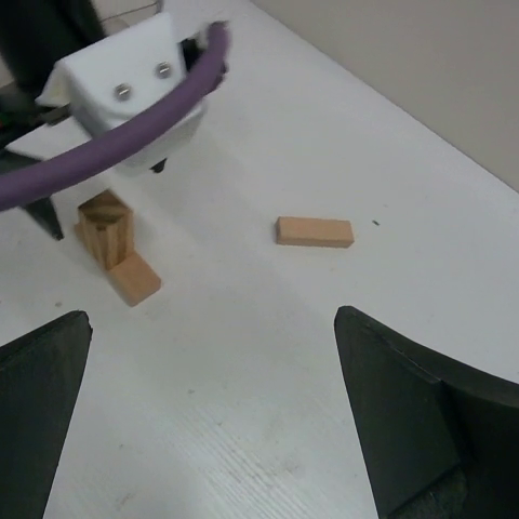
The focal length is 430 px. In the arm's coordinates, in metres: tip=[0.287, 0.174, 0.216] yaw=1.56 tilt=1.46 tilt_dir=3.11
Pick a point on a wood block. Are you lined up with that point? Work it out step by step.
Wood block: pixel (295, 231)
Going straight down, the gripper lands at: (166, 437)
Gap right in the picture ≈ 0.107 m
Gap up in the picture ≈ 0.185 m
Picture right, in the arm's axes = (cos(yaw), sin(yaw)) = (cos(1.56), sin(1.56)) = (0.011, 1.000)
Picture up, in the arm's axes = (-sin(yaw), cos(yaw)) = (-1.000, 0.011)
Move = gap right × picture right + gap up × picture up = 0.107 × (0.011, 1.000) + 0.185 × (-1.000, 0.011) = (-0.184, 0.109) m
Target = tip + move = (0.287, 0.174) + (-0.184, 0.109) = (0.103, 0.283) m
Length of the move = √((-0.184)² + 0.109²) = 0.214 m
Lined up (within 0.02 m)? 0.214 ≥ 0.02, so no
